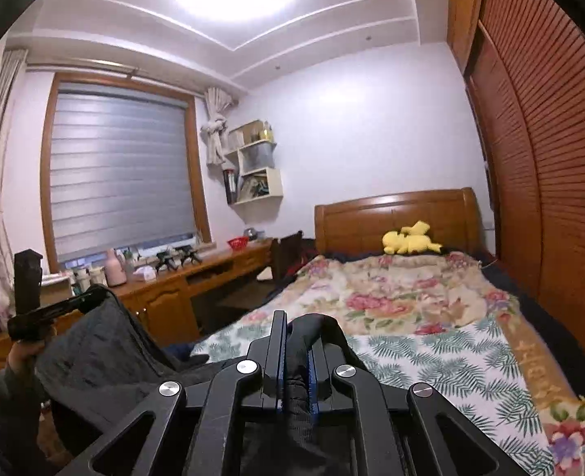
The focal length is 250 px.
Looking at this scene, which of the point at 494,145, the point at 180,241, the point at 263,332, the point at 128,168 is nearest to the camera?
the point at 263,332

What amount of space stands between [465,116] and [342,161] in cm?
128.0

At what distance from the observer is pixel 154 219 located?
189.1 cm

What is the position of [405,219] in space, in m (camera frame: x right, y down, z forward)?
(0.947, -0.161, 1.962)

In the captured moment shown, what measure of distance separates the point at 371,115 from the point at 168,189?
1.958 meters

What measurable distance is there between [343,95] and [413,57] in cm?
84.9

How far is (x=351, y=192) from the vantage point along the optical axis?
2.264 metres

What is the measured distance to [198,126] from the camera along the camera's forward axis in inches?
89.40

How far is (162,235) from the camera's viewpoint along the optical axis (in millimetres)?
1951

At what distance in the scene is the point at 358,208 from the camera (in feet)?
7.201

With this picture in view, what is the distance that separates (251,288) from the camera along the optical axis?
2.015 meters

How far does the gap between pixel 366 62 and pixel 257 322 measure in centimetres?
247.3

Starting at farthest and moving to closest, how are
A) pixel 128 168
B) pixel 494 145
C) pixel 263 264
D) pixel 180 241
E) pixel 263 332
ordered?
pixel 263 264 → pixel 180 241 → pixel 128 168 → pixel 494 145 → pixel 263 332

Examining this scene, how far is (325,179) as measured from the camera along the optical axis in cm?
235.8

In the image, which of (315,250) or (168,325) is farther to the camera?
(315,250)

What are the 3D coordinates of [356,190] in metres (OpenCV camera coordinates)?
(0.585, -0.440, 2.236)

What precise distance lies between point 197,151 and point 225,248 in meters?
1.019

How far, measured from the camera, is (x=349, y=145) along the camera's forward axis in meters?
2.195

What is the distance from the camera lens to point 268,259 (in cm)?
243.3

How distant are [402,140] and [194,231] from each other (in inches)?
82.15

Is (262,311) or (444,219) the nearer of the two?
(262,311)

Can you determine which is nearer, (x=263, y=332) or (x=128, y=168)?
(x=263, y=332)

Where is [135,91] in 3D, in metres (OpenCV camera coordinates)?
(-1.388, -1.328, 1.639)
